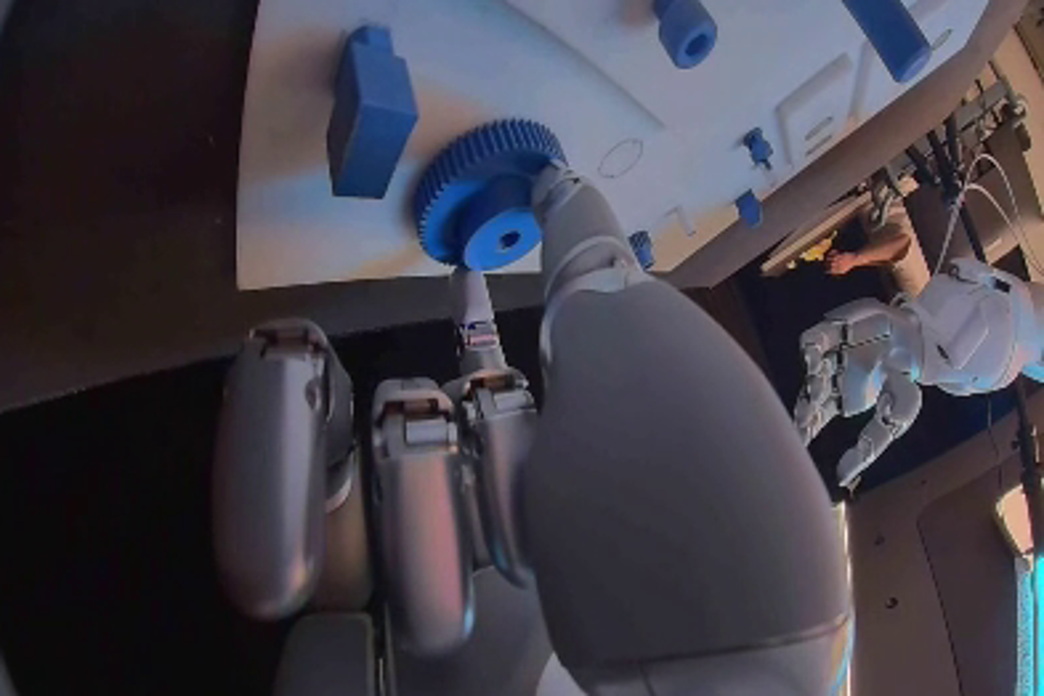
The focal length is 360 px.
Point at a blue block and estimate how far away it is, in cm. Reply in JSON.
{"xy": [370, 104], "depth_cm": 5.5}
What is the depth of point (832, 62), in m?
0.15
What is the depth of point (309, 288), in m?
0.13
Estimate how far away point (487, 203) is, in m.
0.12
